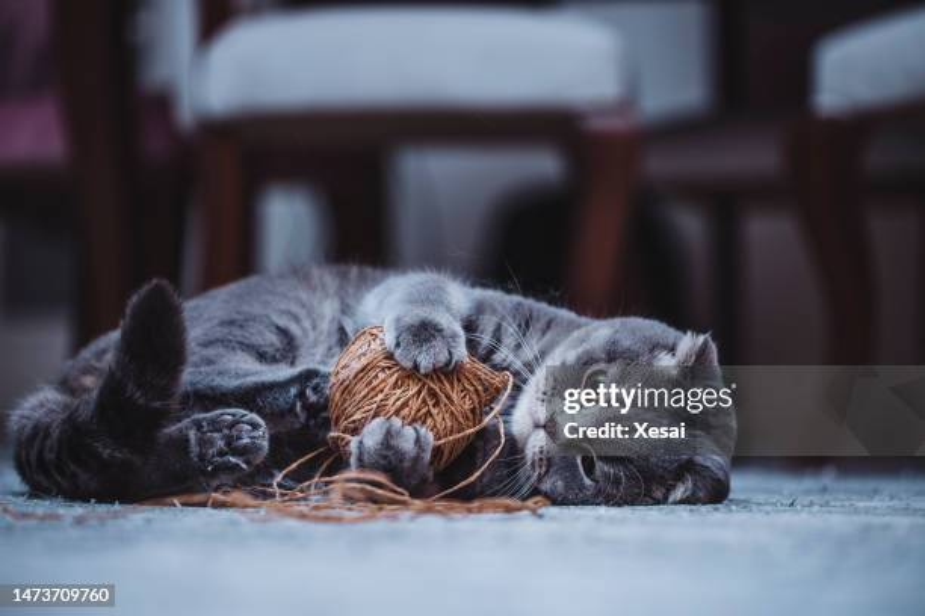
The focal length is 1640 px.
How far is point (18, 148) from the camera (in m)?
1.685
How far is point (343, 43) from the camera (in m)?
1.477
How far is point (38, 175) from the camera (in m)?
1.716
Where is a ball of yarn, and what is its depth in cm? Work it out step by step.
Position in the image: (410, 396)
Endpoints: (331, 384), (485, 408)
Size in pixels = sqrt((485 - 331)**2 + (408 - 384)**2) = 156 px
Actual size ~ 9.7 cm
Depth = focal length * actual size / size in pixels = 1640 * 9.7 / 156 = 102.0 cm
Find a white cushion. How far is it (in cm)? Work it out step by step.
Position in the image: (407, 59)
Endpoints: (195, 68), (621, 56)
Size in pixels = sqrt((621 - 195)**2 + (68 - 56)**2) = 426 px
Actual size ~ 38.7 cm
Depth = focal length * actual size / size in pixels = 1640 * 38.7 / 426 = 149.0 cm
